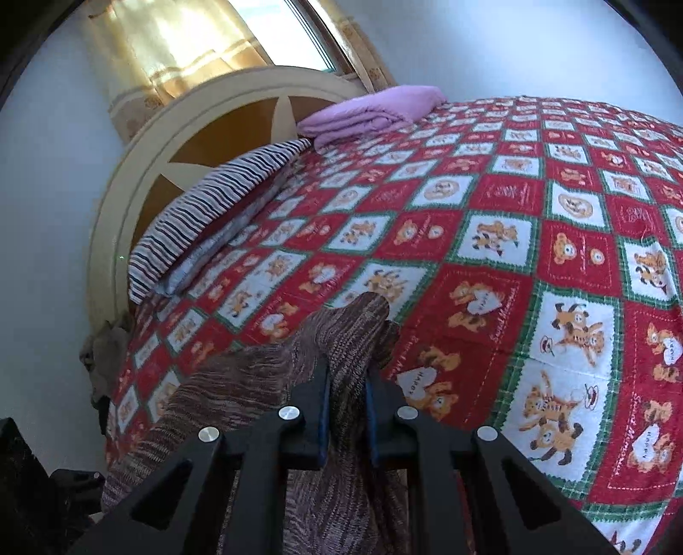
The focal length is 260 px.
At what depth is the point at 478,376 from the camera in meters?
0.154

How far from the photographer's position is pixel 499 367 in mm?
150

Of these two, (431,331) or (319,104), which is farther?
(319,104)

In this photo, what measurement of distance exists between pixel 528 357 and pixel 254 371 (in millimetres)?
192

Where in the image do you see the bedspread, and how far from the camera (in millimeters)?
(512, 222), 233 millimeters

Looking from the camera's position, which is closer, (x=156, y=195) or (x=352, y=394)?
(x=352, y=394)

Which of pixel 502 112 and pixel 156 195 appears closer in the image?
pixel 502 112

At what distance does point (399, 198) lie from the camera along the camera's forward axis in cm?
37.3

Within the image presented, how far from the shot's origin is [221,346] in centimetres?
30.6

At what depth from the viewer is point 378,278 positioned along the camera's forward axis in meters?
0.270

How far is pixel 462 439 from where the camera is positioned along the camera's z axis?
0.063 m

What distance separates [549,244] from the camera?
19.2 centimetres

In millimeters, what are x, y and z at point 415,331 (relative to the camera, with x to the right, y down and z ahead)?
(58, 31, 203)

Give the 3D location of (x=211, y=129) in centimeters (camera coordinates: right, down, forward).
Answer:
(-51.6, -64.3, 79.1)

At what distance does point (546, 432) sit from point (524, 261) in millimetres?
152

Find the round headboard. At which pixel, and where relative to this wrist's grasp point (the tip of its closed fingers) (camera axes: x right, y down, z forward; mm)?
[179, 128], offset (-616, -658, 572)

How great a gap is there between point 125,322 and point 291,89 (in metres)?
1.202

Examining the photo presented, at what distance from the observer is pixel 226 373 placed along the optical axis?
18.7cm

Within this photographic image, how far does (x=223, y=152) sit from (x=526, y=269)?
107.2 centimetres
